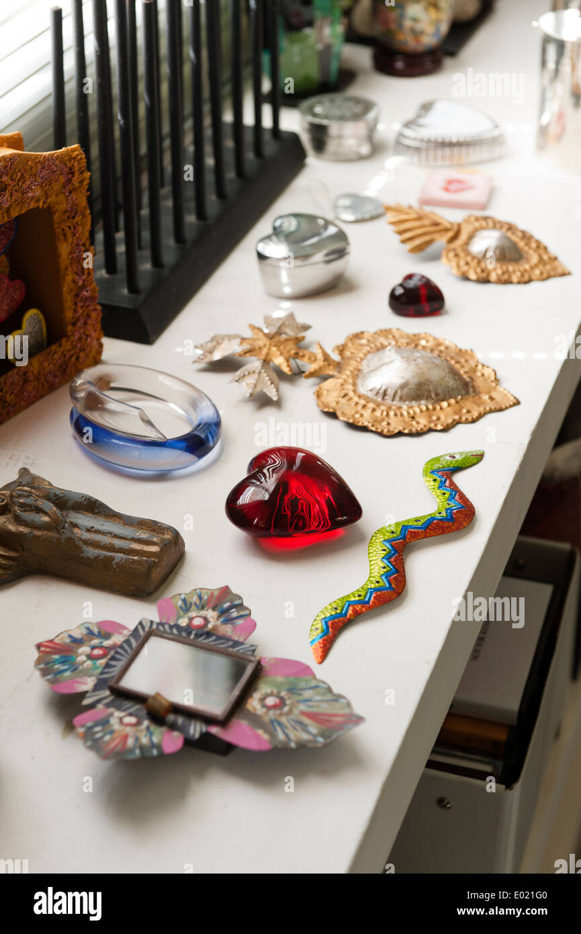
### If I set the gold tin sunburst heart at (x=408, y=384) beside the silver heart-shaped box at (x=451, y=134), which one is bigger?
gold tin sunburst heart

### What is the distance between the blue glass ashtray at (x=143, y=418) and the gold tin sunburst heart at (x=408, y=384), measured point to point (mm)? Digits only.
153

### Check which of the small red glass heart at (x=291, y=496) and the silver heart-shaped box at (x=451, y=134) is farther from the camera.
silver heart-shaped box

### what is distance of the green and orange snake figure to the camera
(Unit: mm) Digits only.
804

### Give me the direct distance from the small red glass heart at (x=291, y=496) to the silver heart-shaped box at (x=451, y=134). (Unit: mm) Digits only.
453

